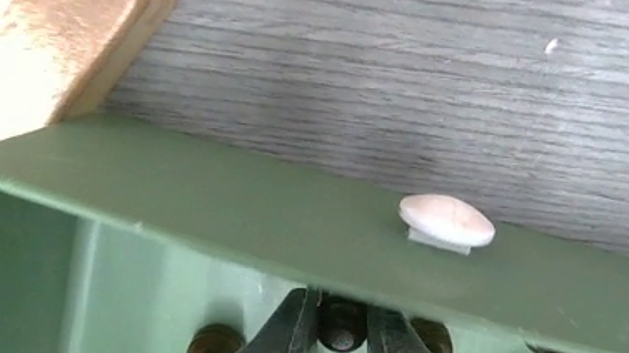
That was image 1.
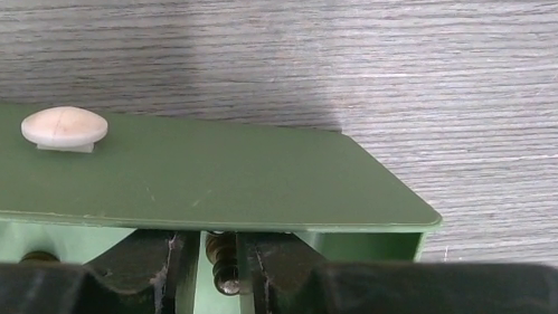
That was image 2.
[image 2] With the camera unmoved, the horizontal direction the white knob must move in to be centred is right.
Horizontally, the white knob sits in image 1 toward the right.
